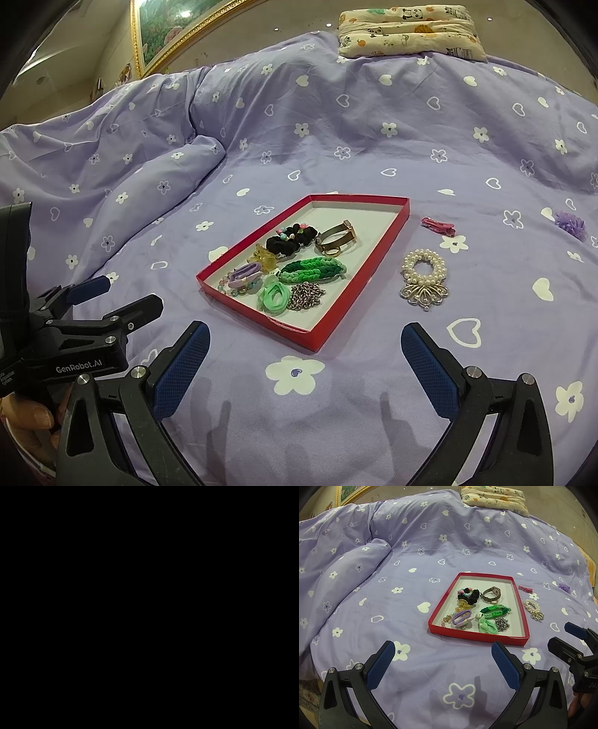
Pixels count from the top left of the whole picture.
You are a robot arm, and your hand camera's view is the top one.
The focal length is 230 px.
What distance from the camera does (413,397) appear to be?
0.407 ft

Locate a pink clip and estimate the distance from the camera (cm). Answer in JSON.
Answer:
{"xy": [438, 226], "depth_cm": 29.4}

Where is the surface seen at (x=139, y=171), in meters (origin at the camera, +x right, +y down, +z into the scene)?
(-0.540, -0.279, 0.579)

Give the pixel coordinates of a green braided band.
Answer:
(311,269)

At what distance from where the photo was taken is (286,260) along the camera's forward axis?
33.0cm

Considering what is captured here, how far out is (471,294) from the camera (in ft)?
0.637

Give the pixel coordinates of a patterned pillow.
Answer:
(409, 32)

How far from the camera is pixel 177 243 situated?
449 millimetres

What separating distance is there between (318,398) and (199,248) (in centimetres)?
35.9

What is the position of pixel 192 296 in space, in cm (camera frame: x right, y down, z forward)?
(-15.9, 5.7, 30.0)

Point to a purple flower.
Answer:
[570,223]

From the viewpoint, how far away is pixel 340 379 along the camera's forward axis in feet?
0.482

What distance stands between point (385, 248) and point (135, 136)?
3.044 feet

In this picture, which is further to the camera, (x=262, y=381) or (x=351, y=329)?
(x=351, y=329)

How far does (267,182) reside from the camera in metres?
0.585

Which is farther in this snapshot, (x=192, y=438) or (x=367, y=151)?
(x=367, y=151)

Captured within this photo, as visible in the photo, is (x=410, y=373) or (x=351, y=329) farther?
(x=351, y=329)

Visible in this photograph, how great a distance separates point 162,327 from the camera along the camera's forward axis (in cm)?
21.3

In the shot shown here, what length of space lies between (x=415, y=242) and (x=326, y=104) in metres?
0.457

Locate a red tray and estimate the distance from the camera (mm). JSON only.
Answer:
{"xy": [378, 262], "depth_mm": 263}

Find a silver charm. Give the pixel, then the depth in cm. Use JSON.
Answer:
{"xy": [424, 276], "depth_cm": 22.3}

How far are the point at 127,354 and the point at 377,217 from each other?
423 millimetres

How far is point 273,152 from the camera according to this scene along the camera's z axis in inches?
24.68
